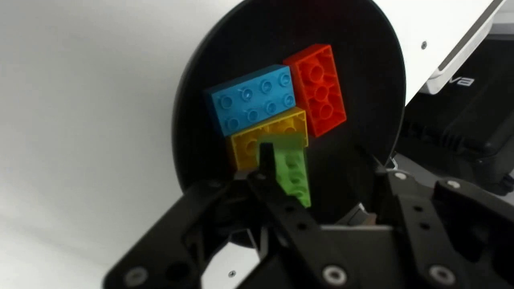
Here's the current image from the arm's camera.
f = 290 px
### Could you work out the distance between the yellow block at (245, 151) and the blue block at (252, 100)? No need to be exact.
3 centimeters

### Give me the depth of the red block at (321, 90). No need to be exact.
20 centimeters

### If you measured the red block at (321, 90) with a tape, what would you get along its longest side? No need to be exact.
6 centimeters

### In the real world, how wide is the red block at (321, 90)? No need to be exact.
3 centimeters

